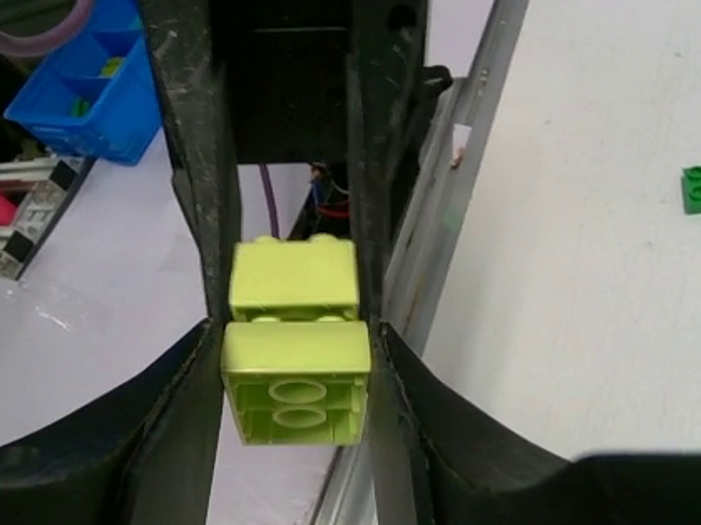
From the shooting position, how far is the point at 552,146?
0.511 m

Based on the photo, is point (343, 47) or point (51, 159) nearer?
point (343, 47)

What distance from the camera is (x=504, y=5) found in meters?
0.642

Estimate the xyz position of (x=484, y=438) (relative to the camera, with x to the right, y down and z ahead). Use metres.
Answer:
(0.017, 0.022, 0.082)

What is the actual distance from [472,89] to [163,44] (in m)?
0.468

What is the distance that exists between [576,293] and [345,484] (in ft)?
0.653

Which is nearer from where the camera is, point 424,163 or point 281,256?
point 281,256

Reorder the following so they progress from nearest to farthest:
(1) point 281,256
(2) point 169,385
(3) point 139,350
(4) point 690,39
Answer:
(2) point 169,385, (1) point 281,256, (4) point 690,39, (3) point 139,350

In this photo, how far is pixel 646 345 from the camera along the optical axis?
0.396 m

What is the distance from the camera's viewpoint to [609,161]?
480mm

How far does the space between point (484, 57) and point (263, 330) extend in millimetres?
530

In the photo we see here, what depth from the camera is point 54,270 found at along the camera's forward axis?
75.1 centimetres

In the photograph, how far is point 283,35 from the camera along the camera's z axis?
0.189m

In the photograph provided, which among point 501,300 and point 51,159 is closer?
point 501,300

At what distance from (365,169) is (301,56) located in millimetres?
51

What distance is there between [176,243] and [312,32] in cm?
50.5

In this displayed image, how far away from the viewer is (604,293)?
1.398 ft

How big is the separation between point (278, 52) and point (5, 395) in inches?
24.06

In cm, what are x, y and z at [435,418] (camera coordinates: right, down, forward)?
(1.2, 2.1, 9.0)

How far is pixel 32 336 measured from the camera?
696 mm

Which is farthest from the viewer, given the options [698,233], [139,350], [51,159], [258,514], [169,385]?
[51,159]

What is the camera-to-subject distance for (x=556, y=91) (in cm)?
54.1

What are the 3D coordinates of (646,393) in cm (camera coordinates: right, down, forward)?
(17.0, 7.6, 38.1)
